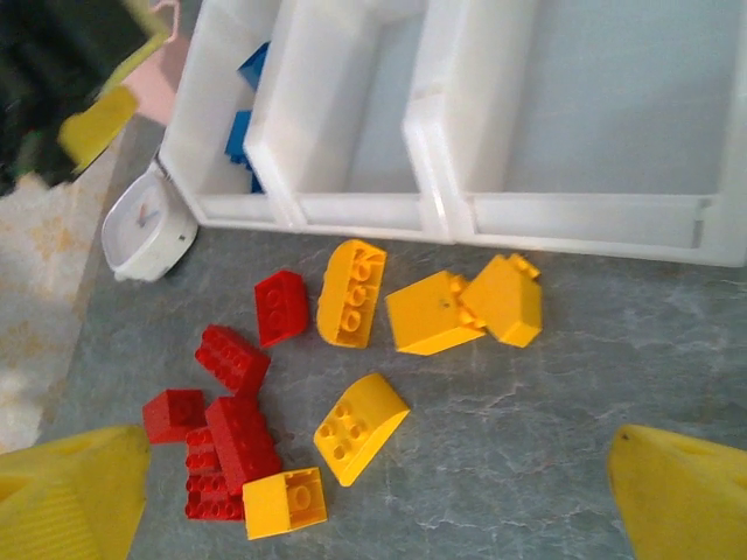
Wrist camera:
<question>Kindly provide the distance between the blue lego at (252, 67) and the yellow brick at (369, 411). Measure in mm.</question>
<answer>251 mm.</answer>
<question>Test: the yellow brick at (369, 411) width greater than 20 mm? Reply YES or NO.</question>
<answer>YES.</answer>
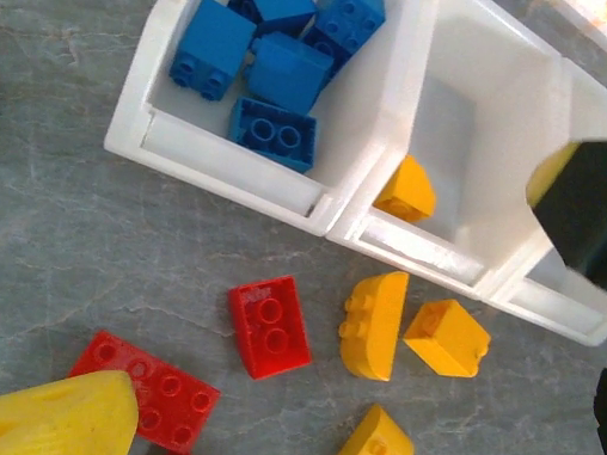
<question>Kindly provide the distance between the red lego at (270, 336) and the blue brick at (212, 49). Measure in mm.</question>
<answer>155 mm.</answer>
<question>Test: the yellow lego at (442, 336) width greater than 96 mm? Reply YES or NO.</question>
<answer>NO.</answer>
